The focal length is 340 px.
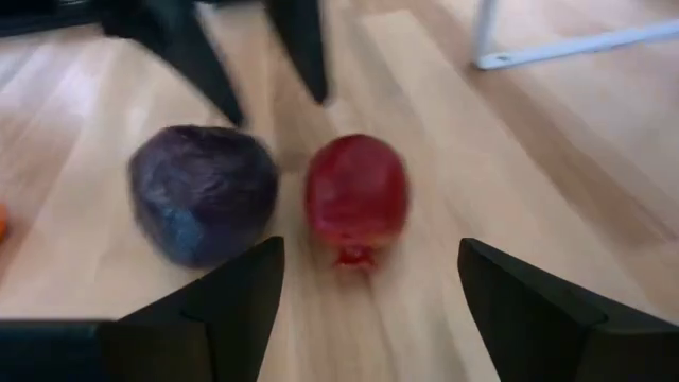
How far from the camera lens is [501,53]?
243mm

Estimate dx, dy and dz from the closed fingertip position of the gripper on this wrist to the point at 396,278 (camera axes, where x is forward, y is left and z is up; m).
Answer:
(0.030, -0.012, -0.016)

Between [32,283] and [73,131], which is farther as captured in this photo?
[73,131]

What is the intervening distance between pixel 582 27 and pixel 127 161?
1.096 ft

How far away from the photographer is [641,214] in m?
0.148

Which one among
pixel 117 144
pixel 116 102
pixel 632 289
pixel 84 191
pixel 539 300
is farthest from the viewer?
pixel 116 102

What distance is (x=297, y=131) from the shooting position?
0.209m

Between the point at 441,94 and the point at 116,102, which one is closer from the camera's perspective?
the point at 441,94

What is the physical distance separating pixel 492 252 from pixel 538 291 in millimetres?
24

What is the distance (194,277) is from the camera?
15.0cm

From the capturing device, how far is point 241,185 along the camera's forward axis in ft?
0.416

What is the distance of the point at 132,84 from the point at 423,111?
224mm

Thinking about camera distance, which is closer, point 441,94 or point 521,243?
point 521,243

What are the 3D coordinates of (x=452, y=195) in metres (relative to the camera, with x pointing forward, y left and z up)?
(0.165, -0.054, -0.001)

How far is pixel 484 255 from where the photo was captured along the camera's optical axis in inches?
3.60

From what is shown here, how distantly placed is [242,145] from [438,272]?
0.092 m

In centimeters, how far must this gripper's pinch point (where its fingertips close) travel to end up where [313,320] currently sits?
4.2

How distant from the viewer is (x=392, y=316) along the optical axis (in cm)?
12.9

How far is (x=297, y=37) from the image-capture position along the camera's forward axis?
142 millimetres

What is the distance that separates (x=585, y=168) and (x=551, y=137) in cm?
2.5

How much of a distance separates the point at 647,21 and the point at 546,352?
1.019 ft

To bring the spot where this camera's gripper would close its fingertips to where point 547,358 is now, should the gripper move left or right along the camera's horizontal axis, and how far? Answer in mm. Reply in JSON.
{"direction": "right", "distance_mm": 30}

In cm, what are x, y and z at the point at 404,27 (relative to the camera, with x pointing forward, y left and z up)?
(29.0, -5.4, 13.9)

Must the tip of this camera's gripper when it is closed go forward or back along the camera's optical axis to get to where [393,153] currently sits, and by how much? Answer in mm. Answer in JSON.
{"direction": "forward", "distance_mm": 27}

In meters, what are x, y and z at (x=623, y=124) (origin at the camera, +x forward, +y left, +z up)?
(0.186, -0.154, 0.037)

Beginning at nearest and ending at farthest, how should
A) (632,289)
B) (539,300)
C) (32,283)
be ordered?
1. (539,300)
2. (632,289)
3. (32,283)

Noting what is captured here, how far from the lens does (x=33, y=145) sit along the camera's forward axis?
22.6cm
